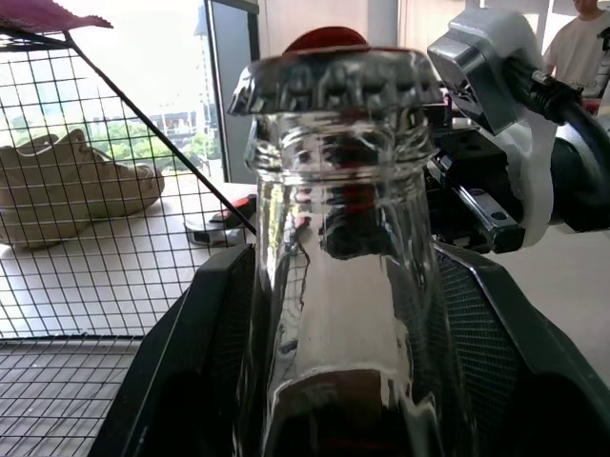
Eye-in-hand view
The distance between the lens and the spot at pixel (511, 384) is 6 cm.
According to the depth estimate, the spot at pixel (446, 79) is 15 cm from the camera.
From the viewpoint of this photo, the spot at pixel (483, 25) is 13 cm away.
